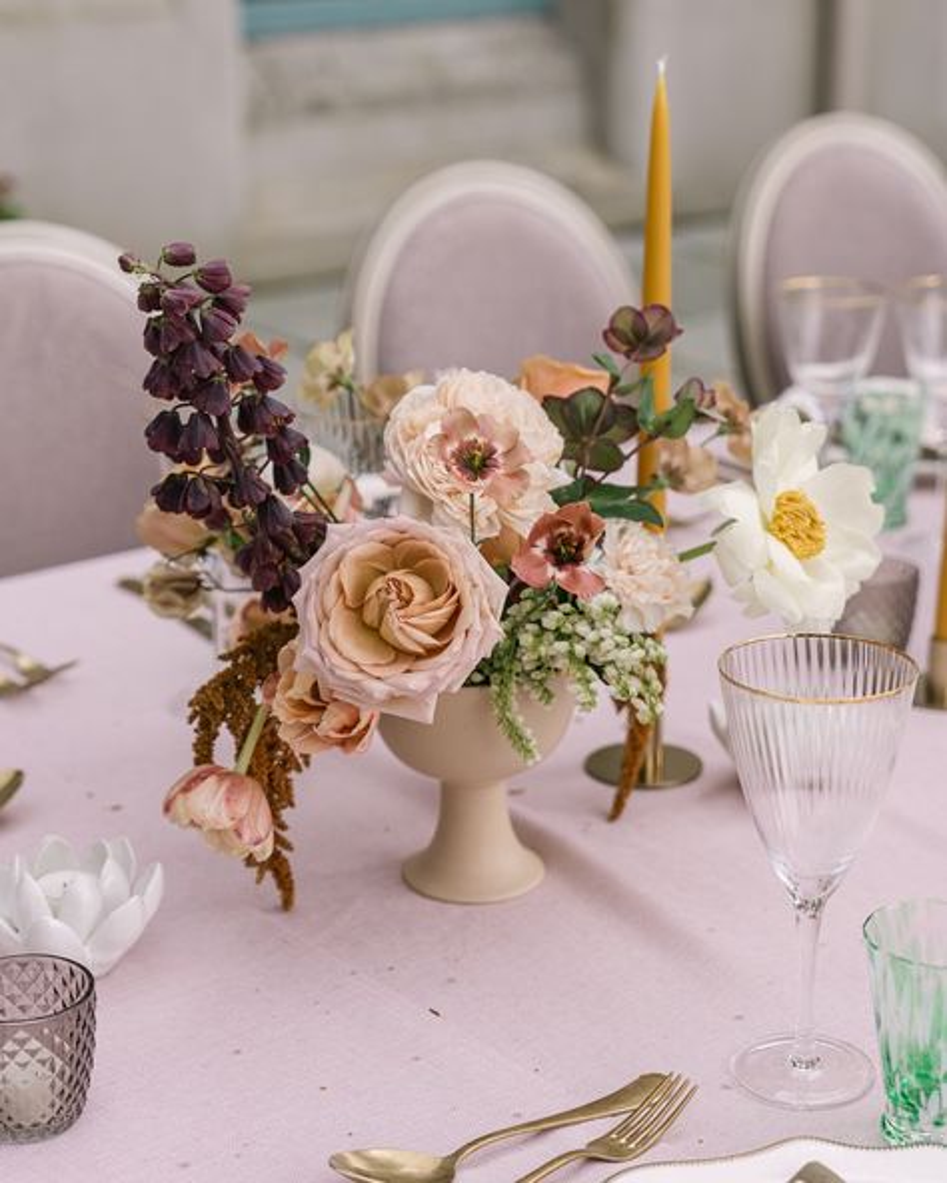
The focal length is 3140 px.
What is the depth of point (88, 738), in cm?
212.6
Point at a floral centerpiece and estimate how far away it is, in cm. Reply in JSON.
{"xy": [456, 542], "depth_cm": 166.3}
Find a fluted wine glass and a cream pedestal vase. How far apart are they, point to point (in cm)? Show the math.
Fluted wine glass: at (812, 814), depth: about 161.2 cm
Cream pedestal vase: at (474, 794), depth: about 186.6 cm
Difference in the image plane: about 17.4 cm
Depth difference = 186.6 - 161.2 = 25.4 cm
Straight-line distance = sqrt(difference in the image plane^2 + depth difference^2) = sqrt(17.4^2 + 25.4^2) = 30.8 cm
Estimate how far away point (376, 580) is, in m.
1.67
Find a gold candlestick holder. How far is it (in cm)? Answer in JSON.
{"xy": [652, 764], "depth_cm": 202.3}
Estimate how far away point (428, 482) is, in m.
1.70
